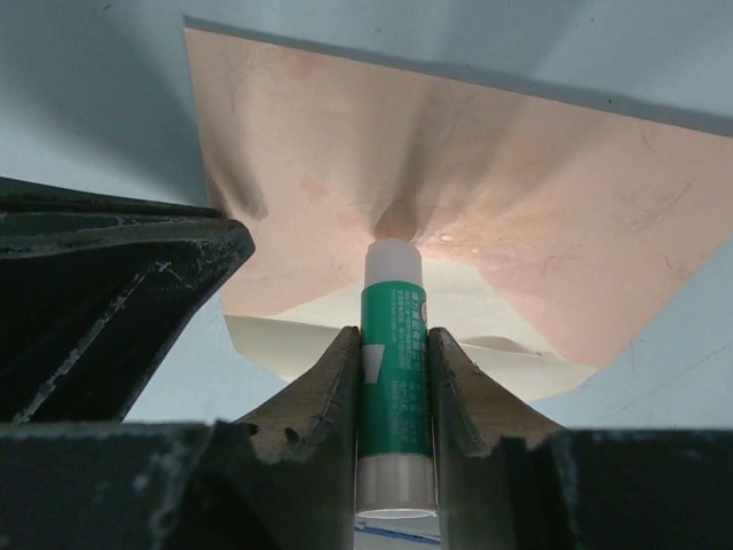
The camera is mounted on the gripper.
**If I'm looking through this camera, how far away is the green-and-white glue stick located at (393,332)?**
about 13.2 cm

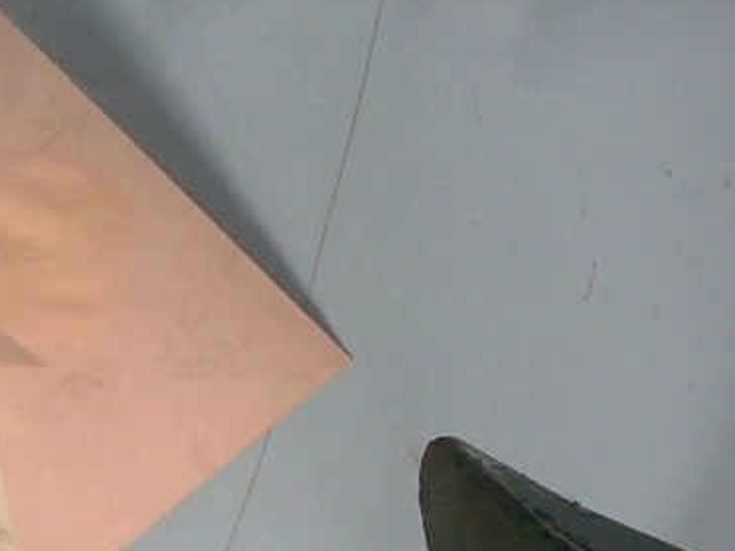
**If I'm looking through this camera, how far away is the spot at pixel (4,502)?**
about 21.9 cm

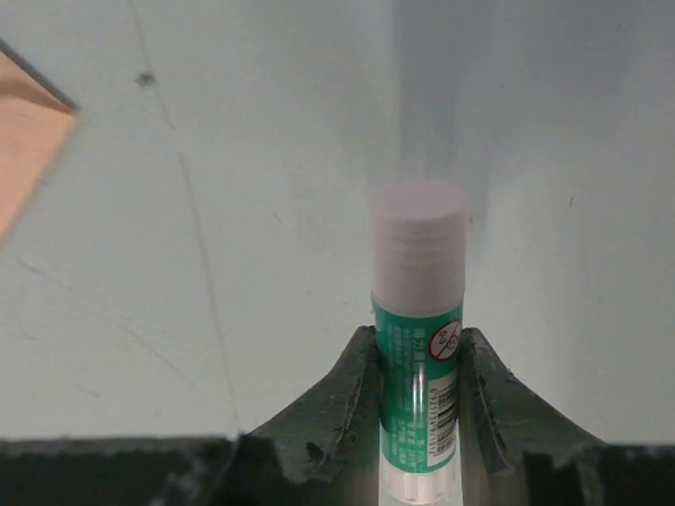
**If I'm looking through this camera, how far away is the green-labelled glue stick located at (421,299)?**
about 10.8 cm

